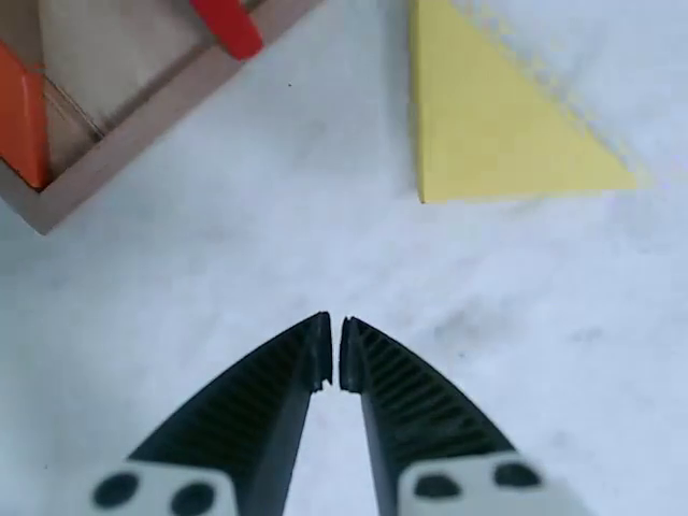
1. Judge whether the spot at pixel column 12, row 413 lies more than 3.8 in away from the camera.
Yes.
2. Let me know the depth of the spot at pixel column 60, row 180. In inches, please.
6.0 in.
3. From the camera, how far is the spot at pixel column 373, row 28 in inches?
5.6 in.
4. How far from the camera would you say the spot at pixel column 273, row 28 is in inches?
5.4 in.
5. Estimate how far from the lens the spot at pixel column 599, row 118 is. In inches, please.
5.9 in.
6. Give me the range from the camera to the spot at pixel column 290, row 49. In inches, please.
5.7 in.
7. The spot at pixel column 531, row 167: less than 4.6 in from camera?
No.
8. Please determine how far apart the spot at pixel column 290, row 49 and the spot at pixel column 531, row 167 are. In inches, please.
3.2 in.
